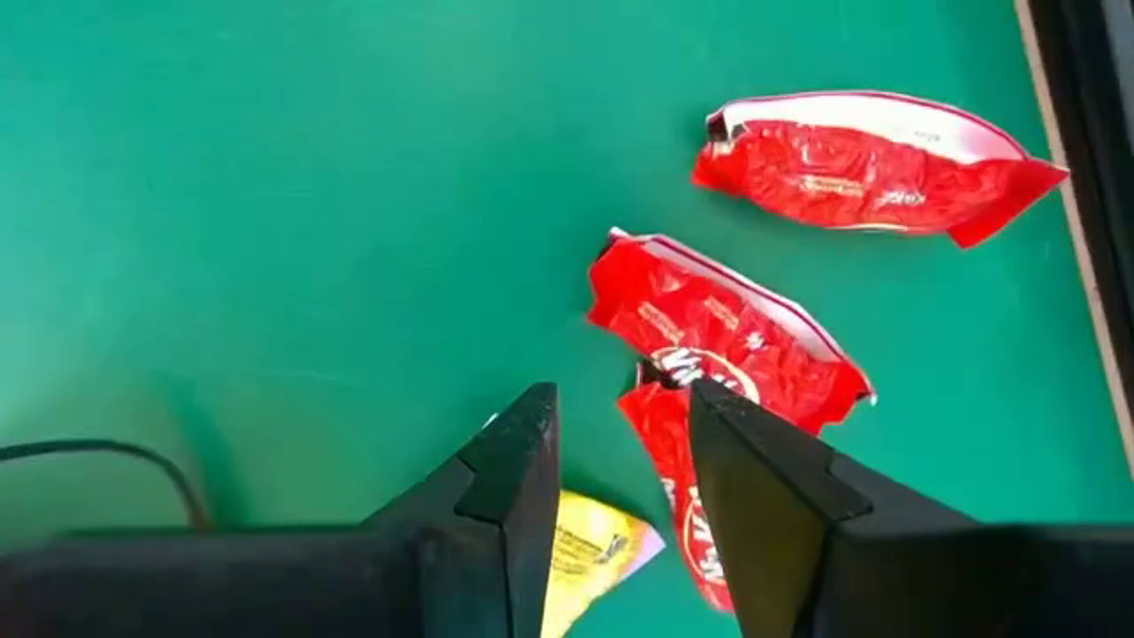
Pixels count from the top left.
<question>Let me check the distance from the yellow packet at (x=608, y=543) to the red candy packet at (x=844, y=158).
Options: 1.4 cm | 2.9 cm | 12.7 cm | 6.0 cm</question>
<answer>12.7 cm</answer>
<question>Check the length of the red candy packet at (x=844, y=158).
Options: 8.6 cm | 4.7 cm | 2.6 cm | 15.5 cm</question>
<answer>8.6 cm</answer>
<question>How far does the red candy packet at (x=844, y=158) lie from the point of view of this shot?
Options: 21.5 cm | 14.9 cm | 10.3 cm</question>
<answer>14.9 cm</answer>
